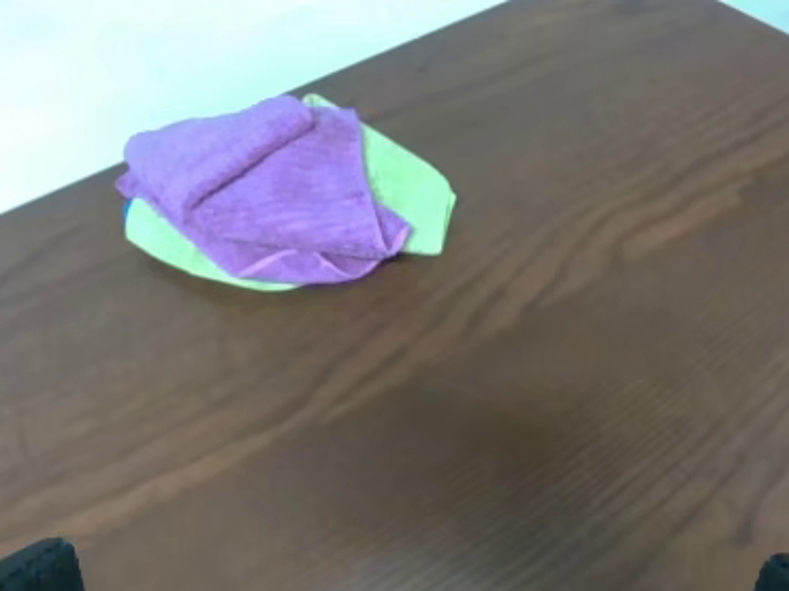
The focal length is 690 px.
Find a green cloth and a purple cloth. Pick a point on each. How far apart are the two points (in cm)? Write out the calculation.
Green cloth: pixel (410, 186), depth ~ 48.5 cm
Purple cloth: pixel (250, 176), depth ~ 45.2 cm
Gap in the image plane ~ 10.5 cm
Depth gap = 48.5 - 45.2 = 3.3 cm
Distance = sqrt(gap in the image plane**2 + depth gap**2) = sqrt(10.5**2 + 3.3**2) = 11.0 cm
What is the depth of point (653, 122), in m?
0.537
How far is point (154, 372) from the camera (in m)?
0.452
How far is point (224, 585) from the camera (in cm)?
35.6
